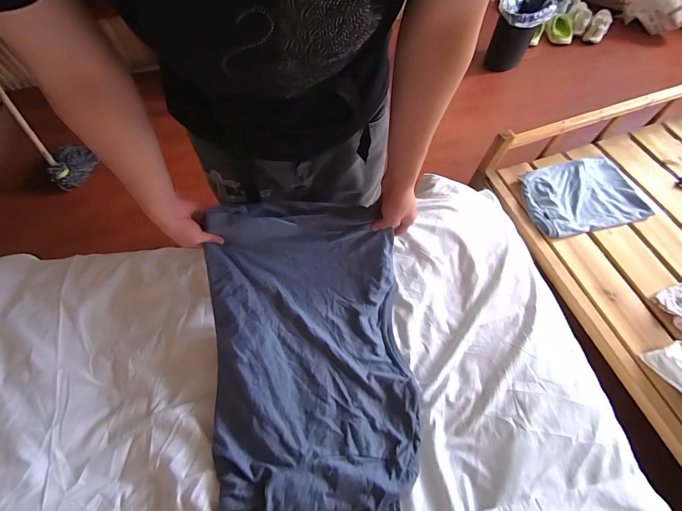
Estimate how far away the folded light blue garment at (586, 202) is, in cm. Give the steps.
Opposite edges: (524, 208), (631, 185)
Actual size ~ 34.6 cm
Size in pixels = sqrt((631 - 524)**2 + (208 - 185)**2) = 109 px
Focal length ~ 340 px
Distance from the camera = focal length * actual size / size in pixels = 340 * 34.6 / 109 = 107.9 cm
